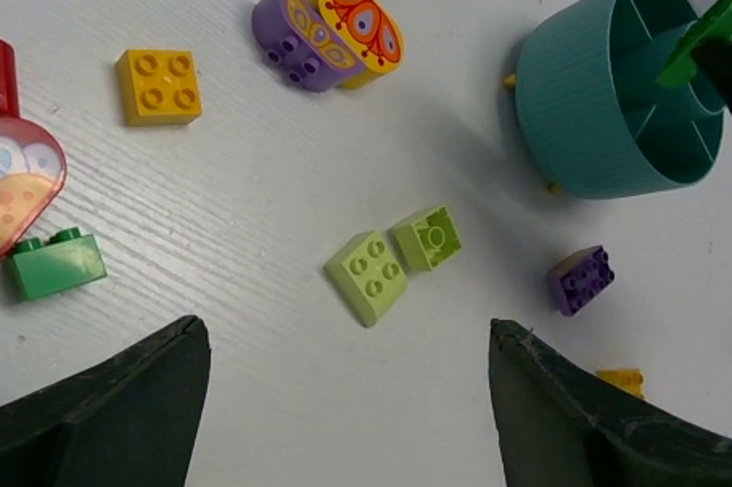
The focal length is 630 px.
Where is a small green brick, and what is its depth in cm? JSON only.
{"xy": [366, 270], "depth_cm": 35.4}
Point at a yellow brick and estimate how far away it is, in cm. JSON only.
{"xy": [158, 79], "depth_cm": 29.6}
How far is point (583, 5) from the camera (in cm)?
41.1
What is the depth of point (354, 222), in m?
0.38
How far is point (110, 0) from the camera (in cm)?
30.4
